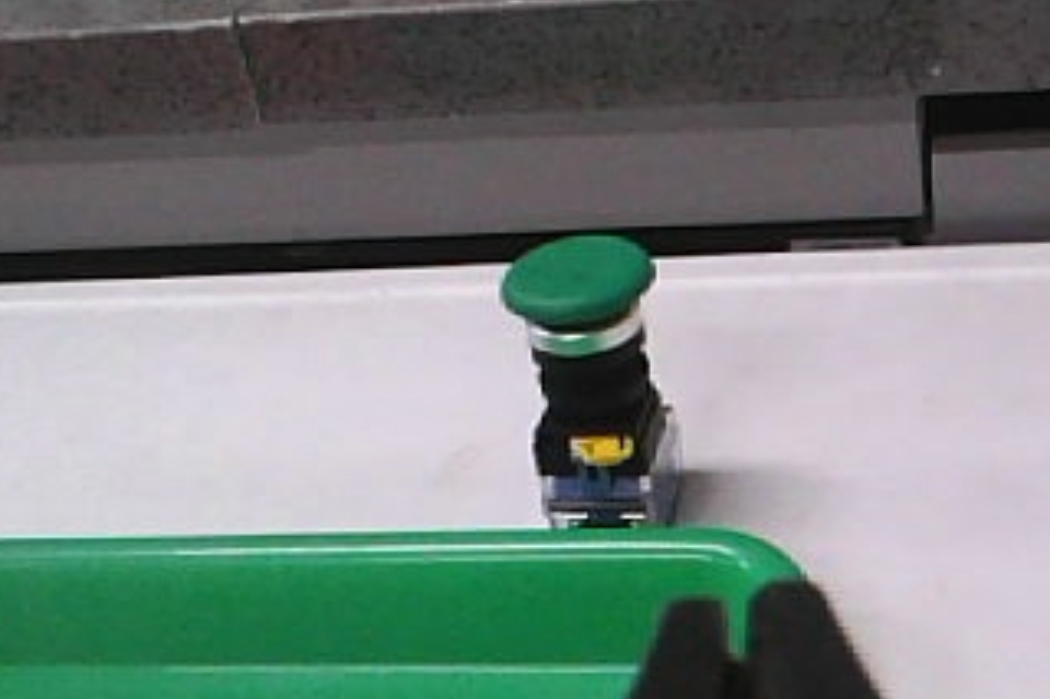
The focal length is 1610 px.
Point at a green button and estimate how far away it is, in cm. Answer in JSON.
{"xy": [575, 280], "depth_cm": 39.8}
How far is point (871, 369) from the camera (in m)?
0.491
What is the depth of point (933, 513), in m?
0.425
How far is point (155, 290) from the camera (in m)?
0.595
